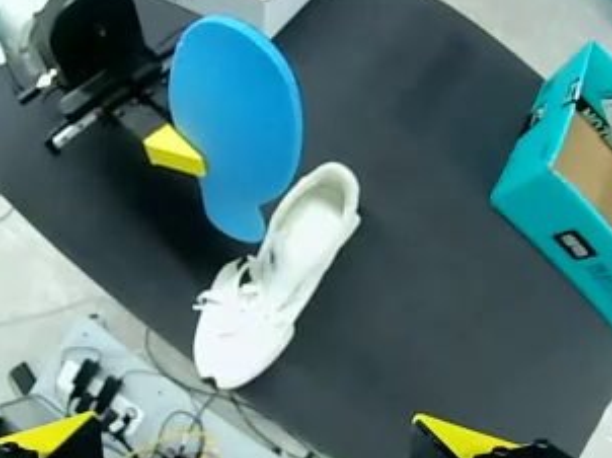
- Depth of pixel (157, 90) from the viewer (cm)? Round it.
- About 29 cm.
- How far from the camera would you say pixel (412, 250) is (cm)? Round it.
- About 56 cm.
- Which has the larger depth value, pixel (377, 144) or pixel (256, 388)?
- Pixel (377, 144).
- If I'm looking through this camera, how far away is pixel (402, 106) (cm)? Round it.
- About 61 cm.
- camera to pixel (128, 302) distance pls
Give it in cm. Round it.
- About 51 cm.
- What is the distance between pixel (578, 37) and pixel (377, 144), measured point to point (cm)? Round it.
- About 195 cm.
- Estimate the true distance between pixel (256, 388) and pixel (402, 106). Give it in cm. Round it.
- About 44 cm.
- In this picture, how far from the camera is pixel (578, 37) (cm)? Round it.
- About 172 cm.
